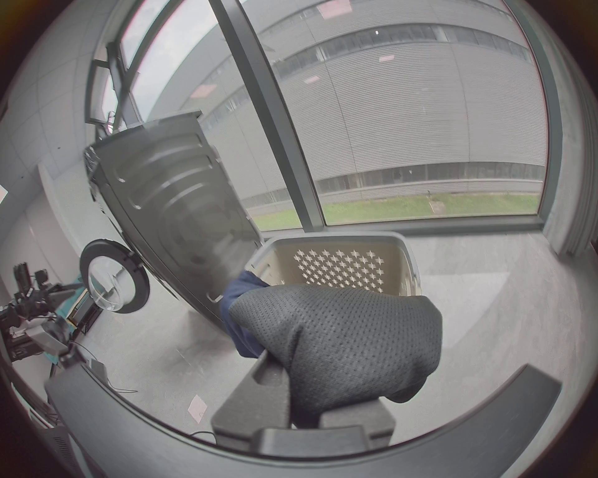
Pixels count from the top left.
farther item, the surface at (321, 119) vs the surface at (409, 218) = surface at (409, 218)
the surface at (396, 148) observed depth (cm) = 61.5
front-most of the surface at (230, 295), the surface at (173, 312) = surface at (230, 295)
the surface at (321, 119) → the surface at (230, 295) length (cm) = 80.2
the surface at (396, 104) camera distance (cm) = 49.3
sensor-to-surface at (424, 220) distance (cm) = 74.5
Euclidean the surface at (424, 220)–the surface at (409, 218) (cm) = 8.2
